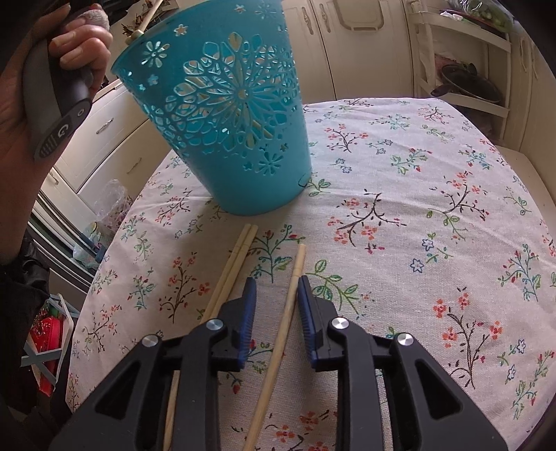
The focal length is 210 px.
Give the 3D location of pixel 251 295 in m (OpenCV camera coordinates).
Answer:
(-0.014, 0.032, 0.106)

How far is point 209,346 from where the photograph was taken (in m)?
0.067

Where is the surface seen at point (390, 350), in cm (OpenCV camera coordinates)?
(4.3, 4.6, 6.5)

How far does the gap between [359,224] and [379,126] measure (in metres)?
0.151

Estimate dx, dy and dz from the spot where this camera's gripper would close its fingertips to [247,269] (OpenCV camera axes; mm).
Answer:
(-23, -11, 20)

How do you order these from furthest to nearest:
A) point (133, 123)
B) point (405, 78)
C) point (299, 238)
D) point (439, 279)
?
point (133, 123)
point (405, 78)
point (299, 238)
point (439, 279)

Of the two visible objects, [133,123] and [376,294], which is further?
[133,123]

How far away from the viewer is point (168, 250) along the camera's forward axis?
185 mm

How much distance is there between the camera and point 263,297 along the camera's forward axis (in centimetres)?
13.2

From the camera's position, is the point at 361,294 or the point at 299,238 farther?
the point at 299,238

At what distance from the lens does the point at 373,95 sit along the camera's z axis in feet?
2.424

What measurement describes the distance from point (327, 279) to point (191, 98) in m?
0.131

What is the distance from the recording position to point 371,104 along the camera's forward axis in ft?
0.810

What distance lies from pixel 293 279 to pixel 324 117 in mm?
225

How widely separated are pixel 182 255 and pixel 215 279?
0.050m

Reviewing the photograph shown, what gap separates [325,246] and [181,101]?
0.126m

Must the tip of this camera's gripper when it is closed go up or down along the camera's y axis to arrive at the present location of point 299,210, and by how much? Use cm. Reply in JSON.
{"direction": "up", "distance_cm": 5.4}

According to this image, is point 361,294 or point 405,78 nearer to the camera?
point 361,294

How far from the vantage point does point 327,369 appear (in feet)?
0.217

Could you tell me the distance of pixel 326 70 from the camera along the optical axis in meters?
0.715

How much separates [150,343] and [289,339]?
0.248ft

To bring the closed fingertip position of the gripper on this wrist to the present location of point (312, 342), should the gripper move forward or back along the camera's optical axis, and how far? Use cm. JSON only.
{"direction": "back", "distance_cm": 5.7}

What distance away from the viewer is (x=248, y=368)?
0.345ft

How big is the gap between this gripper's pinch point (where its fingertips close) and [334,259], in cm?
4.0

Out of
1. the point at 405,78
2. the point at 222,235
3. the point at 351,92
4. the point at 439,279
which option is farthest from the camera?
the point at 351,92

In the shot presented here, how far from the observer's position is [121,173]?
0.962 metres

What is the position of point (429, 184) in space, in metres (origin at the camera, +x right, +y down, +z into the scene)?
(0.126, -0.040, 0.143)
